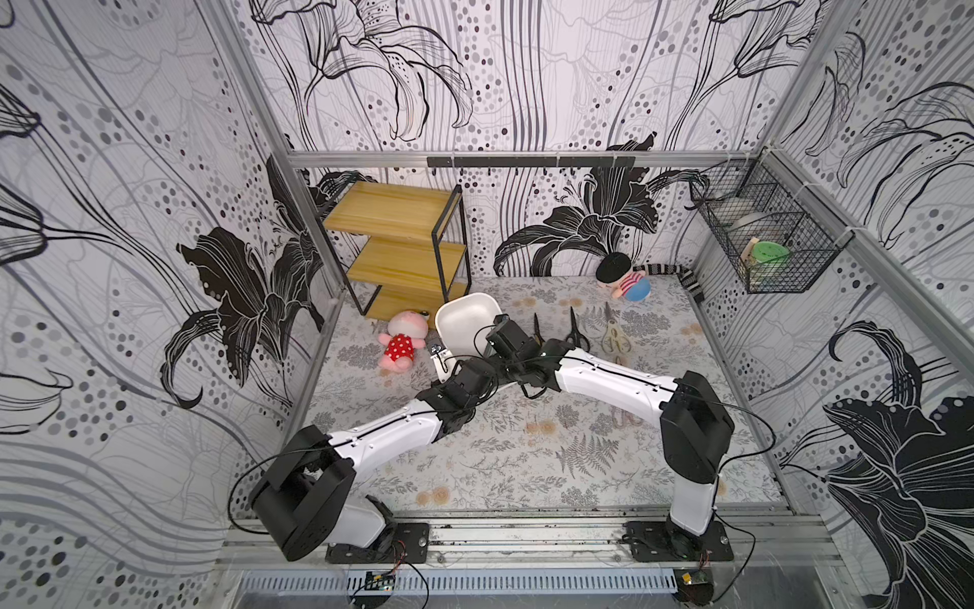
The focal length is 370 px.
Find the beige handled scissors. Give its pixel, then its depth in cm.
(612, 340), 106.7 cm
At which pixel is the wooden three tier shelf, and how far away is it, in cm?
(394, 249), 106.8 cm
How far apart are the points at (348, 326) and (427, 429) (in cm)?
65.4
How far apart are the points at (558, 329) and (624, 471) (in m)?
0.422
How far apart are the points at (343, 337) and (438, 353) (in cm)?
48.0
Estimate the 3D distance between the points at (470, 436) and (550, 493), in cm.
22.3
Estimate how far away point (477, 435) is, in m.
0.902
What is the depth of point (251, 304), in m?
0.832
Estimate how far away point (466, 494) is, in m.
0.820
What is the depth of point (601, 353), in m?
1.048
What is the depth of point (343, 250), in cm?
118.8
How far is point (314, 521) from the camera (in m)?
0.428
